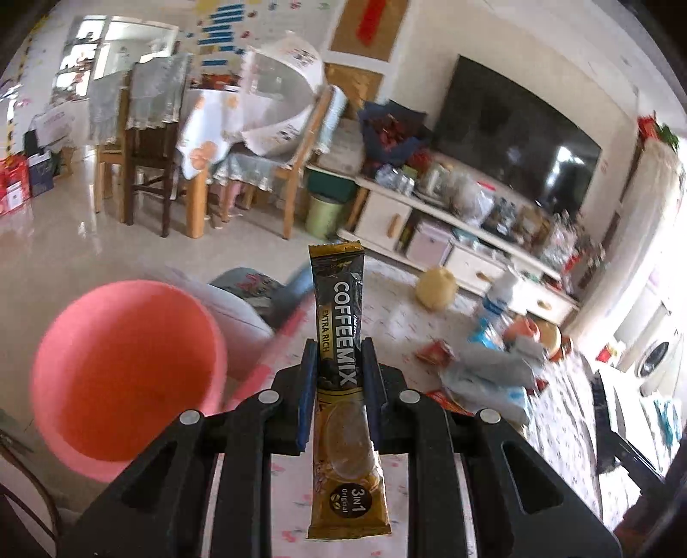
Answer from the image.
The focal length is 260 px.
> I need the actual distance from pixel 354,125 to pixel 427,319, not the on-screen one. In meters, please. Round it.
around 1.39 meters
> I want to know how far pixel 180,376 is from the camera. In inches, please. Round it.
around 10 inches
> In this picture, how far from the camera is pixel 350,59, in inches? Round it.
around 50 inches
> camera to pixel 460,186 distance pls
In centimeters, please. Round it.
around 129 centimeters
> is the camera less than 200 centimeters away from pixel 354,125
yes
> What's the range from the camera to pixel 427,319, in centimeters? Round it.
around 44 centimeters
